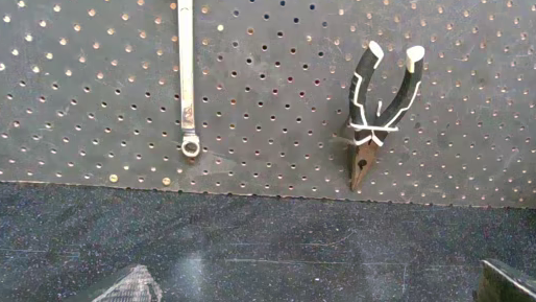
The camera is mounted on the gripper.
How far forward until the jaws are level with the wrench at x=187, y=59?
1. 8.8 inches
2. 5.5 inches

1

hmm, the wrench at x=187, y=59... left of my hand or right?
1. left
2. right

1

wrist cam: the wrench at x=187, y=59 above or below the jaws' center line, how far
1. down: 0.8 inches
2. up: 0.8 inches

2

